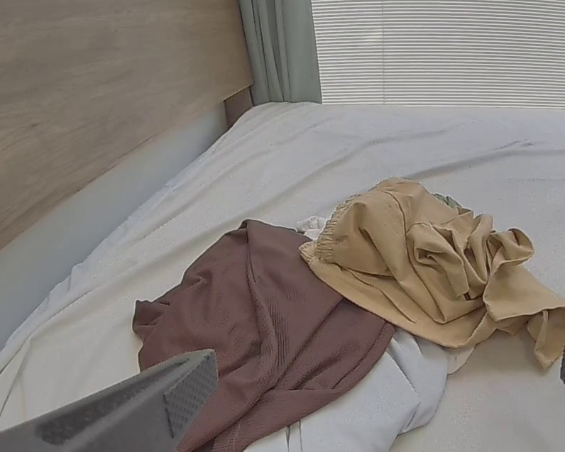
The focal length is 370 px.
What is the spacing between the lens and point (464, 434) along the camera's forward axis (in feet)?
0.998

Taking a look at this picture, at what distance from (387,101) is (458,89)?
0.299 meters

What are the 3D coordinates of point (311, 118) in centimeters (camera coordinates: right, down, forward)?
(9.1, -35.7, 119.3)

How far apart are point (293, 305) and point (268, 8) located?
117.6 centimetres

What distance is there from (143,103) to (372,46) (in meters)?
0.935

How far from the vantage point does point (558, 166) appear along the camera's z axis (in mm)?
697

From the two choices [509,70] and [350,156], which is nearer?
[350,156]

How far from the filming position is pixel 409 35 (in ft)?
4.112

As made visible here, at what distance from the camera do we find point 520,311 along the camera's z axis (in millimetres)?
348

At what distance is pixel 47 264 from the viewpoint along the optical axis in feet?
1.975

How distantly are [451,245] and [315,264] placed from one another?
0.173m

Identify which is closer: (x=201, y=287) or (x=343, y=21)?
(x=201, y=287)

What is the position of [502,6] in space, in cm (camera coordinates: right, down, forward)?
(82.5, -85.6, 109.4)

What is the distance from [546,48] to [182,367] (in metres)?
1.662

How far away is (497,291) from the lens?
14.66 inches

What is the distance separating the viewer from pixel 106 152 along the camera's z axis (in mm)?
717

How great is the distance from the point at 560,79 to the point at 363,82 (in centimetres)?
86.0

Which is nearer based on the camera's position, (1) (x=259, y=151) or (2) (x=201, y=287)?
(2) (x=201, y=287)

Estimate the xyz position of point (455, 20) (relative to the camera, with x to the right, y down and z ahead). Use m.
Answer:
(0.645, -0.798, 1.177)

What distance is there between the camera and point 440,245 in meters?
0.402

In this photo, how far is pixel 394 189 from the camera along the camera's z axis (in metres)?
0.515

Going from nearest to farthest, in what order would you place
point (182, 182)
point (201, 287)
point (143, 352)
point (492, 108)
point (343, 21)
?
point (143, 352) → point (201, 287) → point (182, 182) → point (492, 108) → point (343, 21)

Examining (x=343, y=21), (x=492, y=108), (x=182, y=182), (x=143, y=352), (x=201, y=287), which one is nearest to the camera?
(x=143, y=352)
